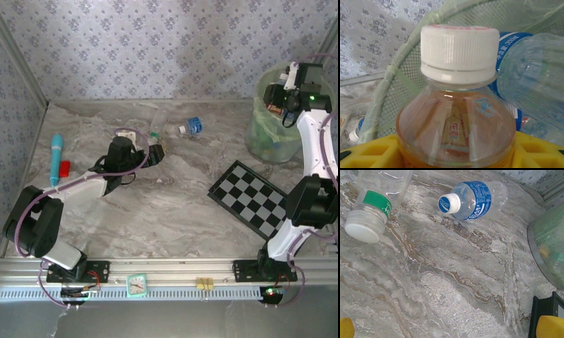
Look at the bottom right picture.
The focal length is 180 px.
**vertical offset of the small blue-labelled bottle near (x=472, y=199) from the tool axis in the gripper's frame? Tell me briefly.**
3.1 cm up.

**left/right distance from the fingertips to the small blue-labelled bottle near (x=472, y=199)
Tell me briefly.**
Maybe 4.4 cm to the right.

**How far in the gripper's pointing direction does the small blue-labelled bottle near (x=472, y=199) lie beyond the fingertips? Tell me briefly.**
Around 23.3 cm forward.

